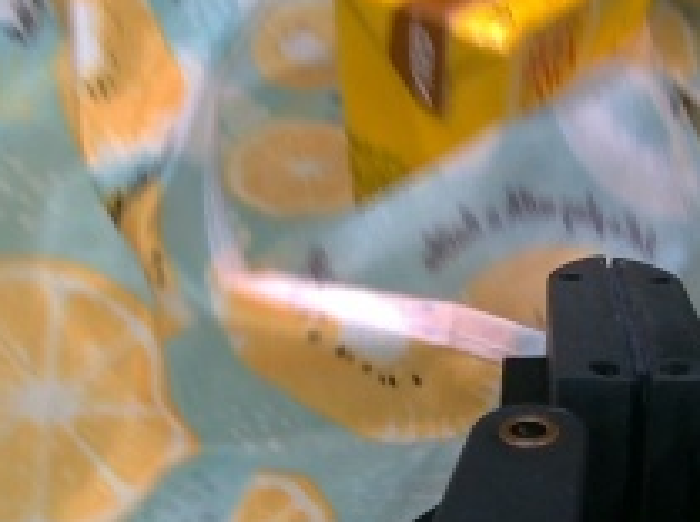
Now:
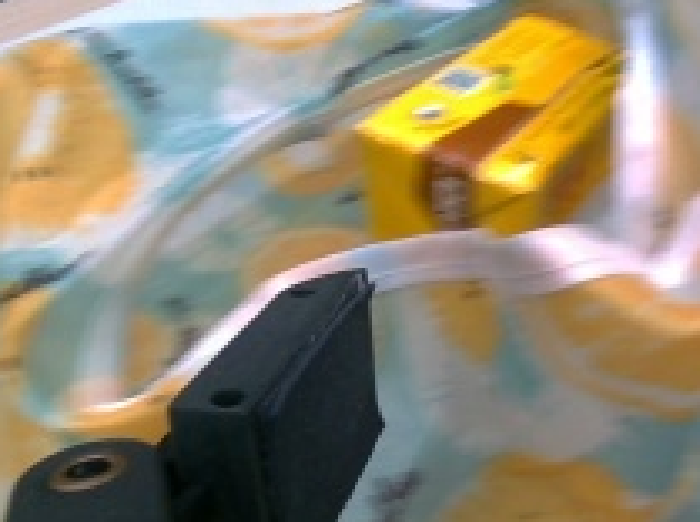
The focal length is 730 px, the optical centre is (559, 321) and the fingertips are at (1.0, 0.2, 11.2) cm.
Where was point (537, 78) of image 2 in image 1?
out of view
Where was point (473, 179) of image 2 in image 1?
[446, 33]
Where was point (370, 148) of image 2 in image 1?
out of view
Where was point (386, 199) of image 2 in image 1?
[364, 59]
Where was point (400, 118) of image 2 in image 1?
out of view
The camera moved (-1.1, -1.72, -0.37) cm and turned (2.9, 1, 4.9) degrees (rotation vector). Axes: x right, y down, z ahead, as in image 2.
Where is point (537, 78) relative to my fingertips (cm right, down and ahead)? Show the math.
In image 1: out of view, so can't triangulate
Depth ≈ 16.3 cm
Right of the camera = (x - centre x) · depth / focal length = (537 - 559) · 16.3 / 730 = -0.5 cm
Down from the camera = (y - centre y) · depth / focal length = (78 - 321) · 16.3 / 730 = -5.4 cm
Offset = (right, down, depth) - fingertips = (-0.5, -5.4, 16.3) - (1.0, 0.2, 11.2) = (-1.5, -5.6, 5.1) cm
Between the fingers? no
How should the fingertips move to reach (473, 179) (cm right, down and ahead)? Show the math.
In image 1: (446, 33)
Lens distortion: small
Without the rotation = (446, 33) rotated by (-2.9, -1, -4.9) degrees = (413, 85)
Shift in y = 85 - 179 = -94 px
Pixels from centre = 85 - 321 = -236 px
Depth = (focal length · move down - pixels from centre · move ahead) / shift = (730 · (-1.72) - (-236) · (-0.37)) / (-94) = (-1255.6 - 87.32) / (-94) = -1342.92 / (-94) = 14.3 cm
Right of the camera = (x - centre x) · depth / focal length = (473 - 559) · 14.3 / 730 = -1.7 cm
Down from the camera = (y - centre y) · depth / focal length = (179 - 321) · 14.3 / 730 = -2.8 cm
Offset = (right, down, depth) - fingertips = (-1.7, -2.8, 14.3) - (1.0, 0.2, 11.2) = (-2.7, -3.0, 3.1) cm
Between the fingers? no
